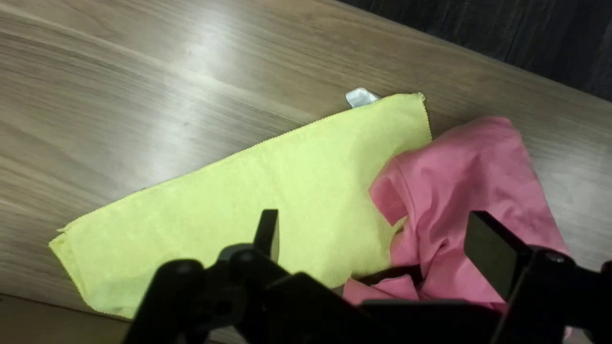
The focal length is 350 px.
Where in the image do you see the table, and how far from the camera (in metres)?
(144, 95), 0.331 metres

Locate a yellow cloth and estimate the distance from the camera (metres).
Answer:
(306,191), 0.337 metres

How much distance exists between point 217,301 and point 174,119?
26.1 cm

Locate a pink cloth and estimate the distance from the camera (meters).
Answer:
(459,181), 0.294 meters

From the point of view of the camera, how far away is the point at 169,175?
1.113 ft

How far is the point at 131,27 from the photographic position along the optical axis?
0.324 metres

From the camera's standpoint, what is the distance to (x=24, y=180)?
337mm

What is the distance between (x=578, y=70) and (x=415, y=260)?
109.8 cm

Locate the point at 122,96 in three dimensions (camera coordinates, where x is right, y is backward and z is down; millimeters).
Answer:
(-175, -331, -73)

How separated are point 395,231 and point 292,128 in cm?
14.1

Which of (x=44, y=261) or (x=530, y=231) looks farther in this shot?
(x=44, y=261)

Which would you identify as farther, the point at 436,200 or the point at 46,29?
the point at 46,29

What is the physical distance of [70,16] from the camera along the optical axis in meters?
0.322

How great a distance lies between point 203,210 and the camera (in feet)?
1.106

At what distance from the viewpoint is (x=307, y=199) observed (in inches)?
13.31

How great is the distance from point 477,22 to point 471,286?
98.8cm

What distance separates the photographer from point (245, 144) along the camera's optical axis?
1.109 feet

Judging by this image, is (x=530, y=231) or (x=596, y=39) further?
(x=596, y=39)

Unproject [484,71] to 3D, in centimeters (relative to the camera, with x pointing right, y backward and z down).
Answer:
(16.8, -33.2, -9.7)

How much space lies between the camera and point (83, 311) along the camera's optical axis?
0.350 meters
